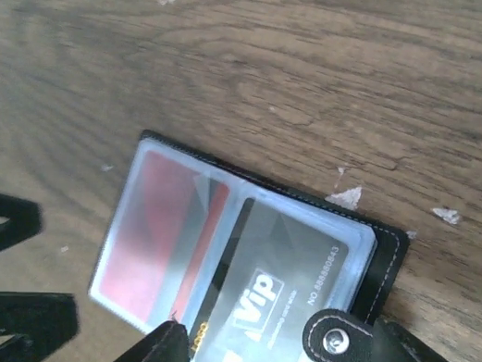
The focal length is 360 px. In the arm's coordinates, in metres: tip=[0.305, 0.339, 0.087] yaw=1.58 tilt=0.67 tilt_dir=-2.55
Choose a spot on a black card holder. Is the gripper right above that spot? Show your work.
Black card holder: pixel (385, 263)
Where the gripper would land: (324, 317)
Offset right in the picture ~ 0.019 m
Offset up in the picture ~ 0.020 m
Picture right, in the arm's axes = (cos(yaw), sin(yaw)) = (cos(1.58), sin(1.58)) = (-0.009, 1.000)
Picture up, in the arm's axes = (-sin(yaw), cos(yaw)) = (-1.000, -0.009)
Move = offset right * picture right + offset up * picture up = 0.019 * (-0.009, 1.000) + 0.020 * (-1.000, -0.009) = (-0.020, 0.019) m
Goal = tip + move = (0.305, 0.339) + (-0.020, 0.019) = (0.285, 0.358) m
Length of the move = sqrt((-0.020)**2 + 0.019**2) = 0.028 m
Lined up (within 0.02 m)? 0.028 >= 0.02, so no
